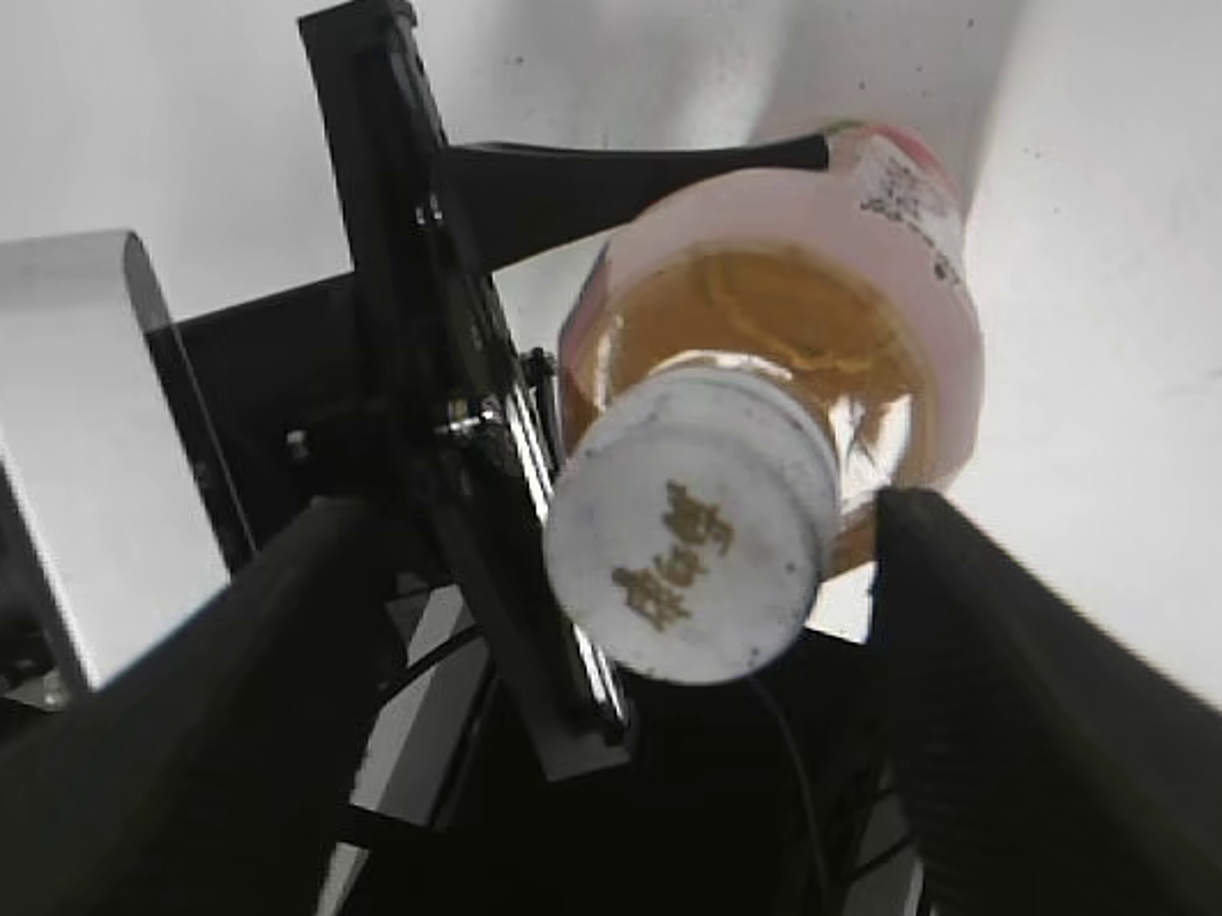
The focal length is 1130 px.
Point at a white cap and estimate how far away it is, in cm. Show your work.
Location: (693, 512)
Endpoints: (636, 672), (750, 373)
Size in the image = sqrt((750 - 636)**2 + (672 - 373)**2) = 320 px
Actual size ~ 3.1 cm
Depth = focal length * actual size / size in the image = 1130 * 3.1 / 320 = 10.9 cm
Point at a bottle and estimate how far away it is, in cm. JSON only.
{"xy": [772, 348], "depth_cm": 13.5}
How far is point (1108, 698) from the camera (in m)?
0.080
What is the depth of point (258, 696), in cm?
8.6
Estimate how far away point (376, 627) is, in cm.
11.8
